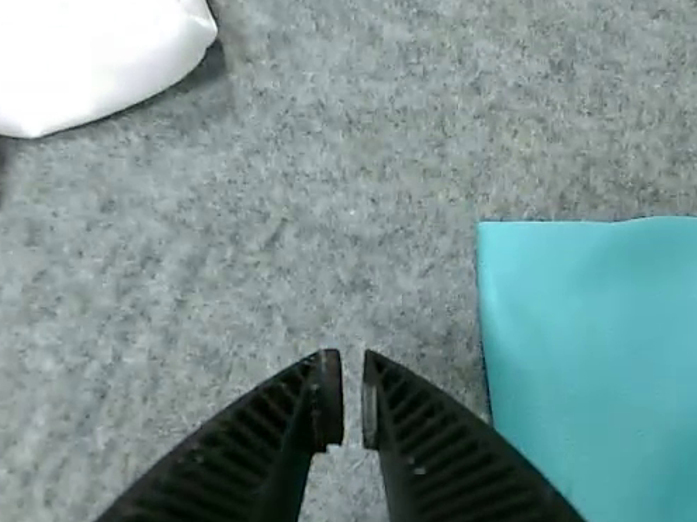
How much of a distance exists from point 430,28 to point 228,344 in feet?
0.368

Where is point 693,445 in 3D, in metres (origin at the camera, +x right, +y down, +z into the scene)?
(0.096, 0.051, 0.175)

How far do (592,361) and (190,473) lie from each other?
12.4cm

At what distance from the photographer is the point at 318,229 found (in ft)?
0.593

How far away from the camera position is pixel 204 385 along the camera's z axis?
170mm

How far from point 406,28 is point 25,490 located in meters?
0.165

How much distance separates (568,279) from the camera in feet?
0.596

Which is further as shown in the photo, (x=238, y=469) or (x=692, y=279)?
(x=692, y=279)

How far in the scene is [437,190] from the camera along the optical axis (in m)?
0.185

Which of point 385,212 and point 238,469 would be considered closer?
point 238,469

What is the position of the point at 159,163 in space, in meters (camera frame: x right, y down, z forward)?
(-0.053, -0.027, 0.181)

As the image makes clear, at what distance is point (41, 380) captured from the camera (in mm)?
168

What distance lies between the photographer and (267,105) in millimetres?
187

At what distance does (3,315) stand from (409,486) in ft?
0.421

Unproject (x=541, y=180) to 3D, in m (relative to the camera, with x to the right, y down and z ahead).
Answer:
(0.057, -0.024, 0.188)

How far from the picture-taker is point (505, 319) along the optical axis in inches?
7.00

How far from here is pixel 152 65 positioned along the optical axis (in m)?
0.170

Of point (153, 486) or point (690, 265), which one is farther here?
point (690, 265)

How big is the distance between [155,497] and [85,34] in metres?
0.128

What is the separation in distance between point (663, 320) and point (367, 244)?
0.289ft

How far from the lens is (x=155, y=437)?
6.57 inches
